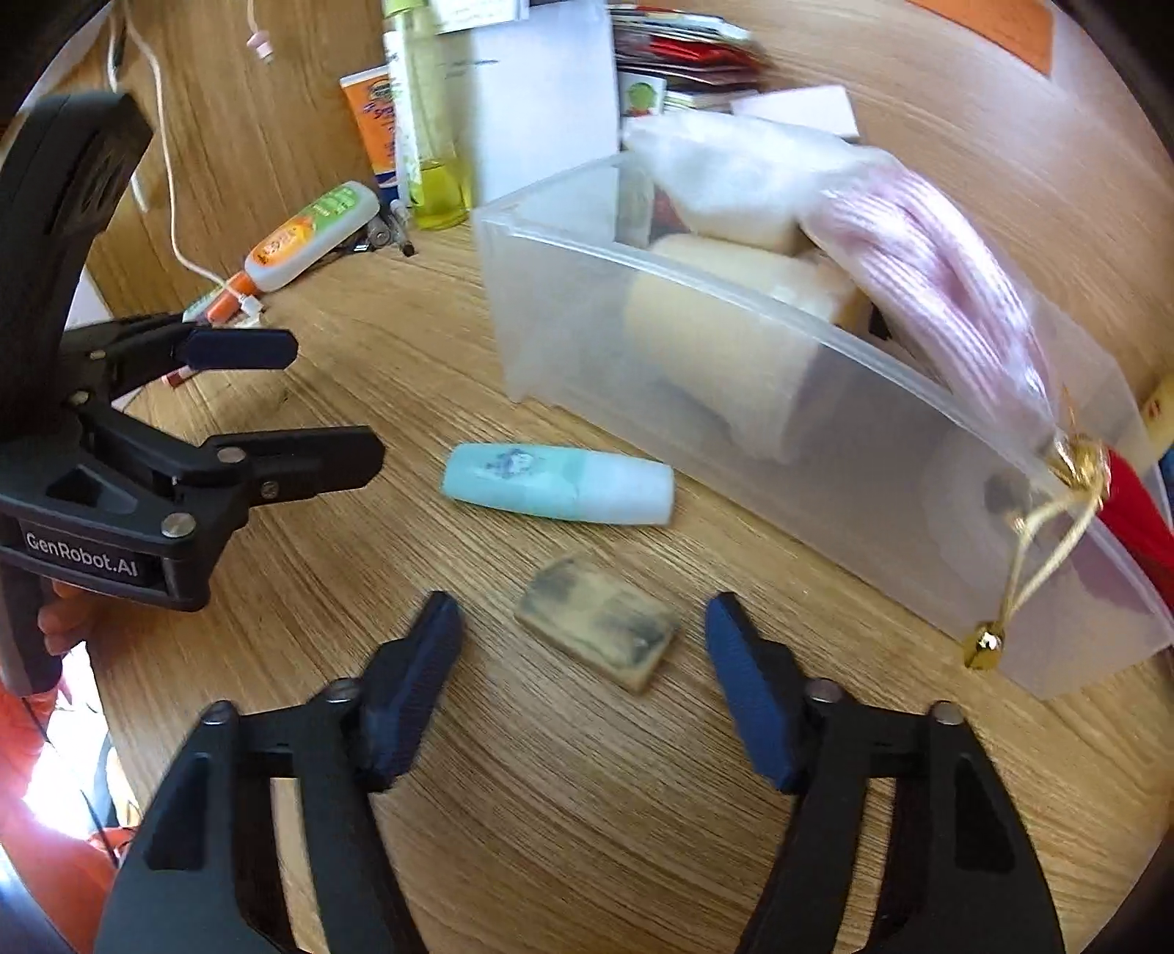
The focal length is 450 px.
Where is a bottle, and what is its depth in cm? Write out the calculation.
Pixel: (523, 478)
Endpoints: (445, 472), (674, 493)
Apparent size = √((674 − 445)² + (493 − 472)²) = 230 px
True size ≈ 6.9 cm
Depth = focal length × true size / apparent size = 450 × 6.9 / 230 = 13.5 cm
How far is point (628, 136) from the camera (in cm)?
10.3
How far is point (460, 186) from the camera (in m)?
0.26
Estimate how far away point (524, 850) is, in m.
0.08
